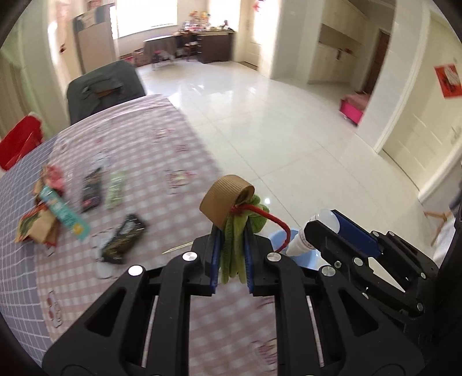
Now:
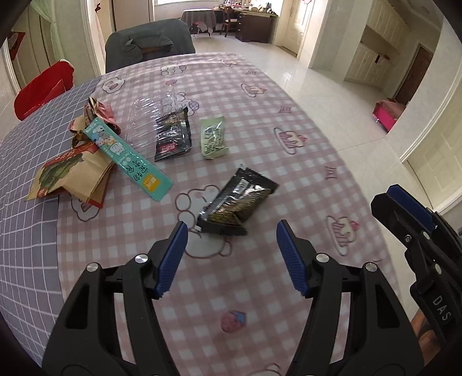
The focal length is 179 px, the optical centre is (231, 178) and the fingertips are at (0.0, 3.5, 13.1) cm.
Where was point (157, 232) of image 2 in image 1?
[82, 262]
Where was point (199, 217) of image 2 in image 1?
[101, 252]
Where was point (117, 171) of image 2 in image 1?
[60, 222]
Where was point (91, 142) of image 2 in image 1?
[45, 202]
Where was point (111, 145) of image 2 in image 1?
[55, 204]
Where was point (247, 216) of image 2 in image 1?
[125, 250]
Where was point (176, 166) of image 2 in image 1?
[93, 215]
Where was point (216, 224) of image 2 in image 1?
[108, 256]
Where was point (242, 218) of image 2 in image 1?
[122, 252]
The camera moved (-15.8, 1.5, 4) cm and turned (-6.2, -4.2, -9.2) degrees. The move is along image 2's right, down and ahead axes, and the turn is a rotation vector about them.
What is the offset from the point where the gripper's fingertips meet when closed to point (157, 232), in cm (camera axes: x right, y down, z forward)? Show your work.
Same point in image 1: (82, 262)
Lens distortion: too large to triangulate
Depth by eye ≈ 16.7 cm
Right of the camera ≈ -7.7 cm
Down from the camera ≈ 5.6 cm
Offset = (right, down, depth) − fingertips = (-7.7, 5.6, 16.7) − (0.0, 3.5, 13.1) = (-7.7, 2.1, 3.6) cm
Would closing now pinch that exact spot? no
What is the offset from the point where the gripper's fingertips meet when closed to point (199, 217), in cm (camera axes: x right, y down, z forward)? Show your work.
Same point in image 1: (101, 252)
Lens distortion: too large to triangulate
Depth by eye ≈ 17.0 cm
Right of the camera ≈ -3.2 cm
Down from the camera ≈ 3.8 cm
Offset = (right, down, depth) − fingertips = (-3.2, 3.8, 17.0) − (0.0, 3.5, 13.1) = (-3.2, 0.3, 3.9) cm
Would closing now pinch that exact spot? no
